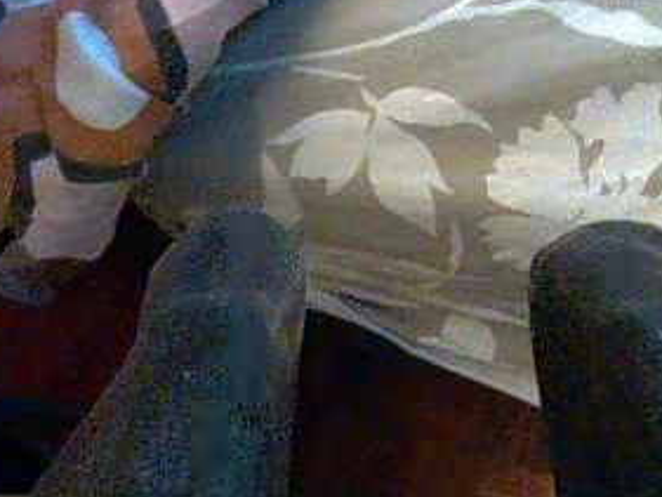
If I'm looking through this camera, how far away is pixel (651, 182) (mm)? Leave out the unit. 305
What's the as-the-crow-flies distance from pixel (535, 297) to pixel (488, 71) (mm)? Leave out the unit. 235
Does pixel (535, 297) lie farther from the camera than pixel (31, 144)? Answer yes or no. No.
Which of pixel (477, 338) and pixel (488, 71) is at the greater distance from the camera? pixel (477, 338)
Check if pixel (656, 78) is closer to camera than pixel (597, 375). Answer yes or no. No.
